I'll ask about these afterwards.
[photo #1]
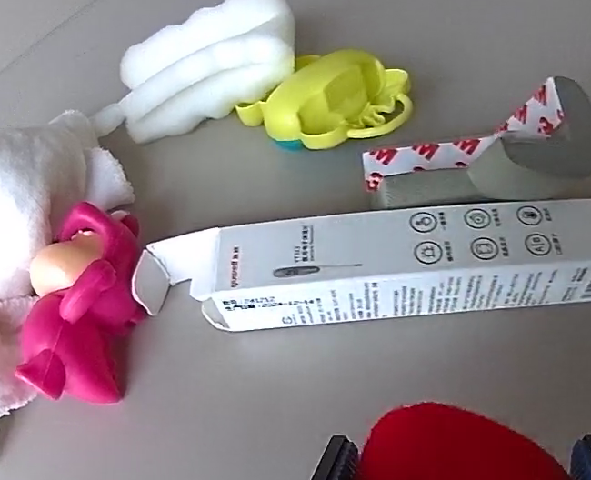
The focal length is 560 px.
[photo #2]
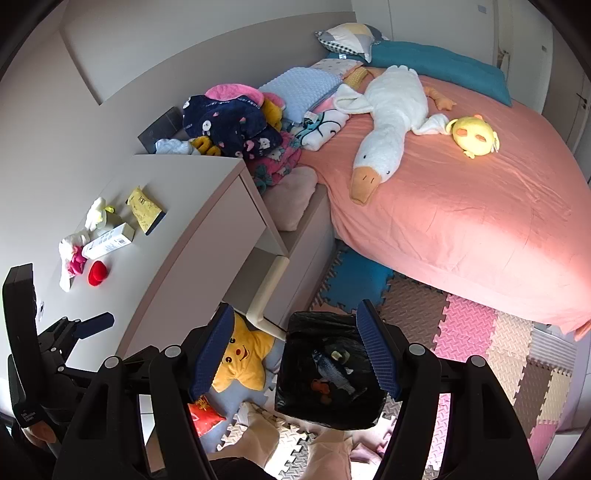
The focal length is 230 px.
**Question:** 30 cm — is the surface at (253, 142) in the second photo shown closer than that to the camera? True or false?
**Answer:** False

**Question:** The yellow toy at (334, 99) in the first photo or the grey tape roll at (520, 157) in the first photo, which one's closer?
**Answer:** The grey tape roll

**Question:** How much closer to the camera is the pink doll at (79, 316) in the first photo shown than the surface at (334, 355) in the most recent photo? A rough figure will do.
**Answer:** 63 cm

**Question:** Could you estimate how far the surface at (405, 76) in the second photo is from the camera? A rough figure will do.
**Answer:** Approx. 70 cm

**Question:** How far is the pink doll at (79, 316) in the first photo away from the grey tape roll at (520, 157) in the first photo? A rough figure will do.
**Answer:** Approx. 14 cm

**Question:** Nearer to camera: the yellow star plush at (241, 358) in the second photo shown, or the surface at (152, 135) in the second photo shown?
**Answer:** The surface at (152, 135) in the second photo shown

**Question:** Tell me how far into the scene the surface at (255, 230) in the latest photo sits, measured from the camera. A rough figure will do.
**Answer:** Approx. 46 cm

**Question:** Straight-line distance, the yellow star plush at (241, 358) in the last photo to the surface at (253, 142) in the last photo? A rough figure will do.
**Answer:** Approx. 78 cm

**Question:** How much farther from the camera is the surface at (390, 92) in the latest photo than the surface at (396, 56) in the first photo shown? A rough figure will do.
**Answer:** 40 cm

